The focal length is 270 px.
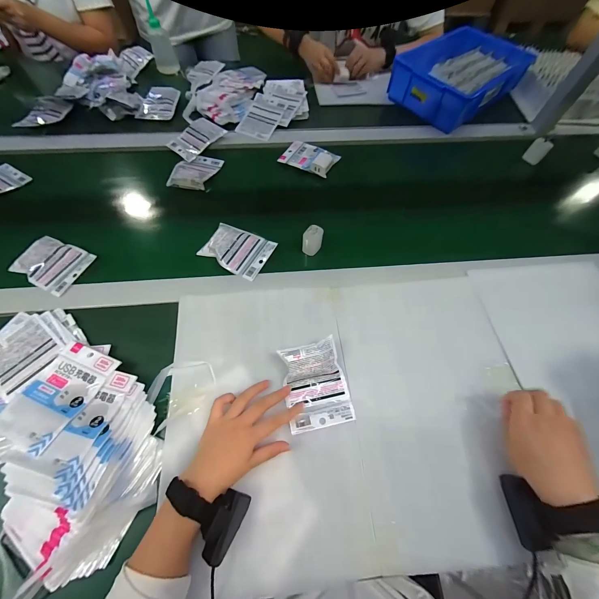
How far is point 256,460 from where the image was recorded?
0.359 meters

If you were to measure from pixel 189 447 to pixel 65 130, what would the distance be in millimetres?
860

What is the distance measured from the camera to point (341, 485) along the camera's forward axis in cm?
37.6

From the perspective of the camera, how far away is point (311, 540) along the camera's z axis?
1.159ft

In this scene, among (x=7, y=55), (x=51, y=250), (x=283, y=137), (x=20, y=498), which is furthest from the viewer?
(x=7, y=55)

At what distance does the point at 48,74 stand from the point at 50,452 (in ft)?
4.103

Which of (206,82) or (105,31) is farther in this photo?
(105,31)

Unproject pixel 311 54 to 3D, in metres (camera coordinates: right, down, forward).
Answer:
(0.034, -0.719, 0.801)

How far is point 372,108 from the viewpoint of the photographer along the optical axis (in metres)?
0.819

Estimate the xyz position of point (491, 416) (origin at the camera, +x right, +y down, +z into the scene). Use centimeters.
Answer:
(28.5, 17.4, 40.6)

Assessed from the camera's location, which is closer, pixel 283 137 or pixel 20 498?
pixel 20 498

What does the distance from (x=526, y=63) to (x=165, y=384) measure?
4.080 ft

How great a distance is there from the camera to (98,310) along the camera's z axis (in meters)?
0.476

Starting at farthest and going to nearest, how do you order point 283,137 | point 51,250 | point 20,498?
point 283,137 > point 51,250 > point 20,498

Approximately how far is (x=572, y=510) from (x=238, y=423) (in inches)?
15.64

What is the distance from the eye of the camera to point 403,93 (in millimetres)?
766

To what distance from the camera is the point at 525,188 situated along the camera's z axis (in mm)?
781

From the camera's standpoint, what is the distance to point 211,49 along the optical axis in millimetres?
1106

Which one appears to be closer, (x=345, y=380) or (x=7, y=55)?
(x=345, y=380)

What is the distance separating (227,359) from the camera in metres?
0.454

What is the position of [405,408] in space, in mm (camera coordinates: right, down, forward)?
(159, 164, 409)

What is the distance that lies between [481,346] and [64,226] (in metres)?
1.241

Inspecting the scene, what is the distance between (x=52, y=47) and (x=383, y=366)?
1409 millimetres
